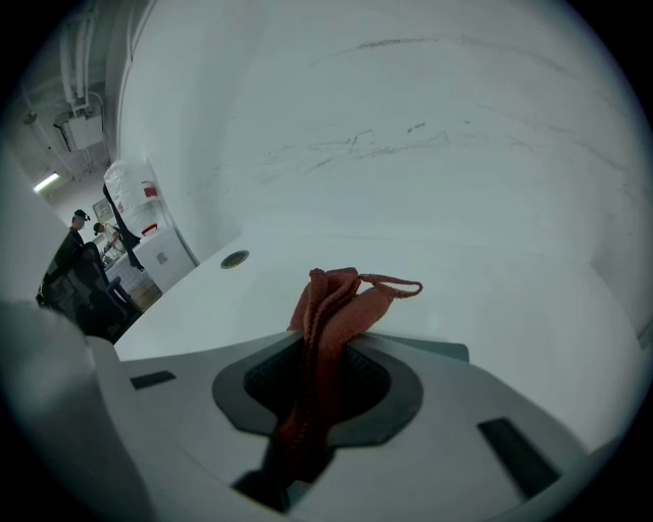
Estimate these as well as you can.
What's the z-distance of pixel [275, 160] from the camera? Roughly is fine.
Approximately 26 cm

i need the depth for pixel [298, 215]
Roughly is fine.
Approximately 31 cm

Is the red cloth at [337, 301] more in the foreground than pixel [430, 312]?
Yes

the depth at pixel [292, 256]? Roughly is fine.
Approximately 27 cm

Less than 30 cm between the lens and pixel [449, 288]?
Yes

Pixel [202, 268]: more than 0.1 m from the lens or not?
Yes

